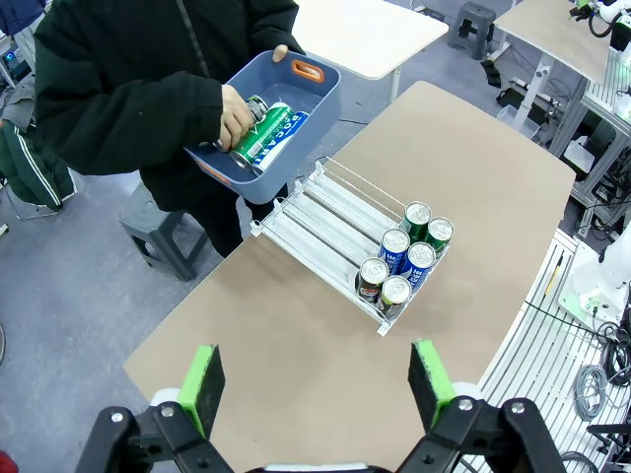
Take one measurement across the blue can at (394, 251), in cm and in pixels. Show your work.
Physical span ~ 4.4 cm
Endpoints: (381, 247), (404, 254)
Span in the image = sqrt((404 - 381)**2 + (254 - 247)**2) = 24 px
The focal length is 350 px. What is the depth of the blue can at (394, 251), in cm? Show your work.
Distance from the camera = focal length * physical span / span in the image = 350 * 4.4 / 24 = 64.2 cm
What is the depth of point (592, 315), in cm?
77.2
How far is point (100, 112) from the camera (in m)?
0.493
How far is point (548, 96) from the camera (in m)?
2.364
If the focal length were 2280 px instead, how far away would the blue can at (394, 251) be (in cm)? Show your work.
Distance from the camera = focal length * physical span / span in the image = 2280 * 4.4 / 24 = 418.0 cm
